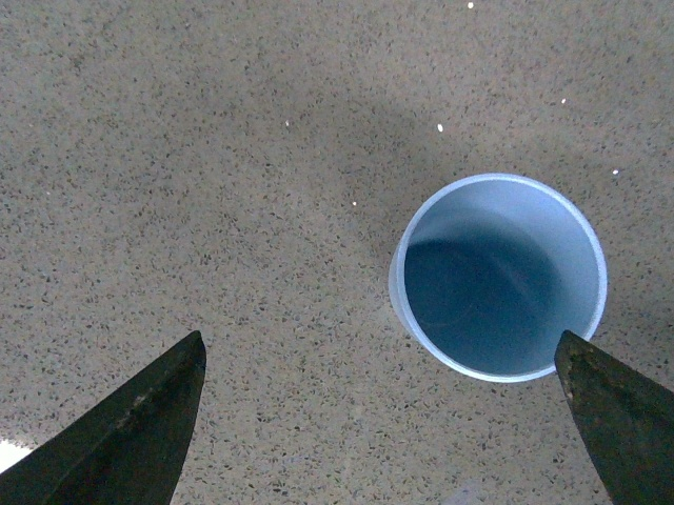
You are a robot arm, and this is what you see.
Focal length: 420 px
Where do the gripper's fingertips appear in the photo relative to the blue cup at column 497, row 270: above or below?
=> below
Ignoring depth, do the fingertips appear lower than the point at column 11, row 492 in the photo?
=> no
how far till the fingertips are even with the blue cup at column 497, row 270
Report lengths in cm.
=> 12.6 cm
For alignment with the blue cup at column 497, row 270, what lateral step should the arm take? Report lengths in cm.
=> right by 8.3 cm
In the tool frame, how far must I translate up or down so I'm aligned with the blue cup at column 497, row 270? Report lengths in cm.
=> down by 5.6 cm
